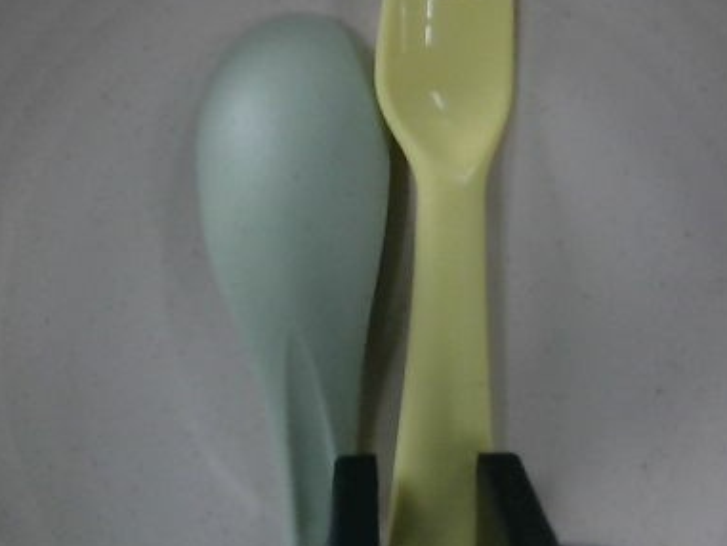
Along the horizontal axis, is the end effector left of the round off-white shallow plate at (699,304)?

yes

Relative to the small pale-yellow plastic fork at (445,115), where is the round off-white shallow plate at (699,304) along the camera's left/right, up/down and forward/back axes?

1.8 inches to the right, 1.3 inches down, 0.0 inches back

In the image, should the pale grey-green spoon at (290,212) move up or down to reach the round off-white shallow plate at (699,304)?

down

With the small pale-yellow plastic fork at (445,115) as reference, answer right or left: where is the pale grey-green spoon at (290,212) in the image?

left

